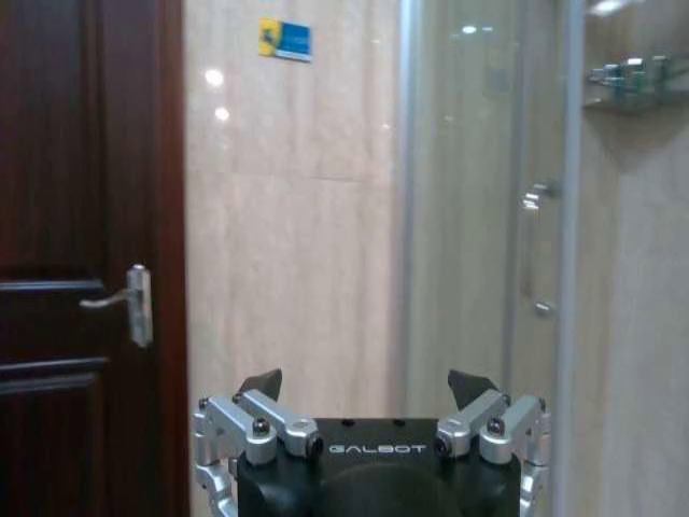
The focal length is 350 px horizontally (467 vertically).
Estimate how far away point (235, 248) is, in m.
0.829
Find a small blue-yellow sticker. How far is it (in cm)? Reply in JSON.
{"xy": [283, 40], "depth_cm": 83.4}
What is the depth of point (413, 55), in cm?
89.1
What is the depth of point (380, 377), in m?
0.954
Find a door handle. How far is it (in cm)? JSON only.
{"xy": [137, 291], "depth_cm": 85.9}
